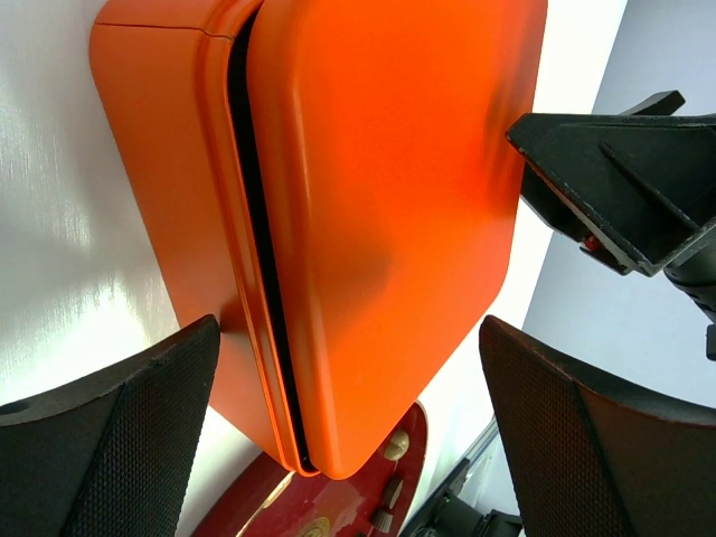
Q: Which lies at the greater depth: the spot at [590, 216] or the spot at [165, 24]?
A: The spot at [590, 216]
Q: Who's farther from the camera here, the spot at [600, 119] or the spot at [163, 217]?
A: The spot at [600, 119]
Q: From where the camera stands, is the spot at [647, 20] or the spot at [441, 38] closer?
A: The spot at [441, 38]
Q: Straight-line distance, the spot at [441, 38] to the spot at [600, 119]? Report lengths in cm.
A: 8.4 cm
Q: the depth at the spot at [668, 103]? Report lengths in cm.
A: 25.5 cm
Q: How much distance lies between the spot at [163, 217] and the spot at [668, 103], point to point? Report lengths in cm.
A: 28.2 cm
